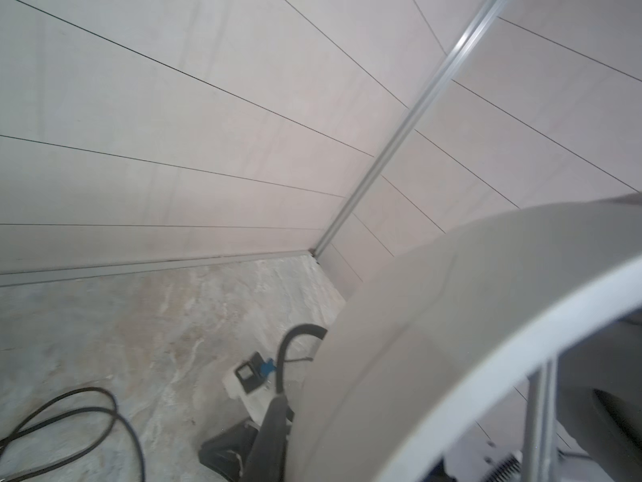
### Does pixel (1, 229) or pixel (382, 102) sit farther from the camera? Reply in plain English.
Of pixel (1, 229) and pixel (382, 102), the more remote from the camera is pixel (382, 102).

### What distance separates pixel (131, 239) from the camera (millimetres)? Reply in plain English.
In this image, the depth of pixel (131, 239) is roughly 464 millimetres.

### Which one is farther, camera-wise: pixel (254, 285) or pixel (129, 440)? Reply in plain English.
For pixel (254, 285) versus pixel (129, 440), the deeper object is pixel (254, 285).

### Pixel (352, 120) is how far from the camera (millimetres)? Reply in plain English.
The camera sees pixel (352, 120) at a depth of 630 millimetres.

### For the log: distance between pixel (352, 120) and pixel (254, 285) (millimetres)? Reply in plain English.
Pixel (352, 120) and pixel (254, 285) sit about 420 millimetres from each other.

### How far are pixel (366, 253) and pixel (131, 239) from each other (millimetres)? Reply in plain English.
As the crow flies, pixel (366, 253) to pixel (131, 239) is 618 millimetres.

